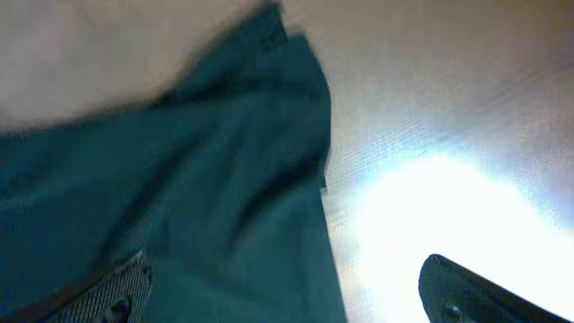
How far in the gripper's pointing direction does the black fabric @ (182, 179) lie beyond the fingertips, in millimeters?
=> 194mm forward.
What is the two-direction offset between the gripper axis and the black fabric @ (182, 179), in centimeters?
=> The gripper should go 10.7cm left and 7.3cm down.
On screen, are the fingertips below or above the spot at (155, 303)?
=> In the frame, the fingertips are above the spot at (155, 303).
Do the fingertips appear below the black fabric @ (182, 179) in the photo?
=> Yes.
